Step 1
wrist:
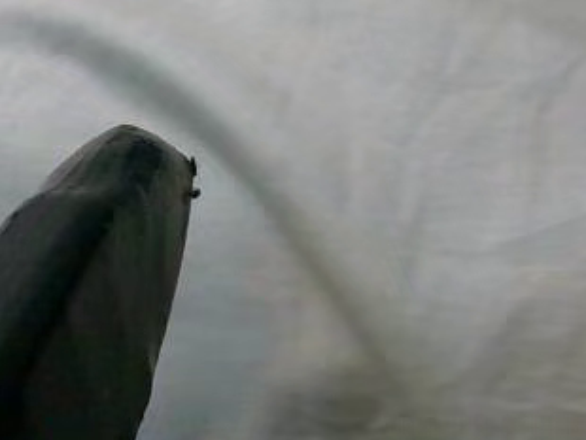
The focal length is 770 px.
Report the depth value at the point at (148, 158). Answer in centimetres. about 9.2 centimetres
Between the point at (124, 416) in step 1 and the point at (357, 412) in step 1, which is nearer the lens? the point at (124, 416) in step 1
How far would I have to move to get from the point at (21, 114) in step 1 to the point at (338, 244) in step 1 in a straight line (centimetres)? about 8.5 centimetres
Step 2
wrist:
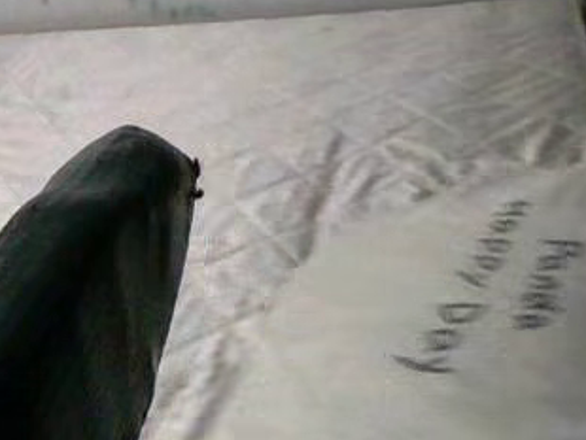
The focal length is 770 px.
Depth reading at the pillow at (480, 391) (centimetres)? about 36.5 centimetres
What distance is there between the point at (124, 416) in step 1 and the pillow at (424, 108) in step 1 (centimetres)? about 10.6 centimetres
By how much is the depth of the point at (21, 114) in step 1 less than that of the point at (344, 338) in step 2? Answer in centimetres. 24.3 centimetres
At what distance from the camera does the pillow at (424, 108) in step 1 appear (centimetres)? about 16.8 centimetres
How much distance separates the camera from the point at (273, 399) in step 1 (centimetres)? about 17.2 centimetres
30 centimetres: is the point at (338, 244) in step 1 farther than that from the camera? no
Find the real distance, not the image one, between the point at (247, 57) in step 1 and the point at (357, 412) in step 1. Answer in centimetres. about 8.4 centimetres
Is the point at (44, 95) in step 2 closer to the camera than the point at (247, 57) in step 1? no
